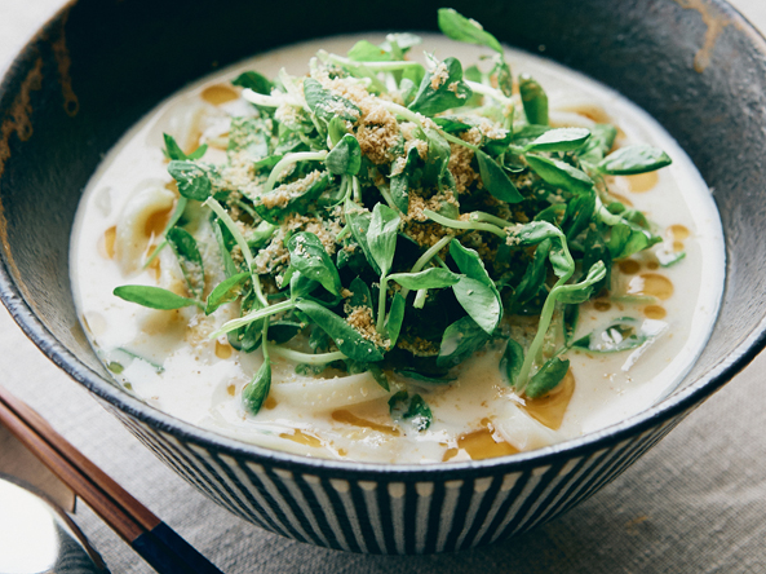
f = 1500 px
[INFO] the green leaf at (476, 287) → the bowl rim at (417, 469) length: 2 inches.
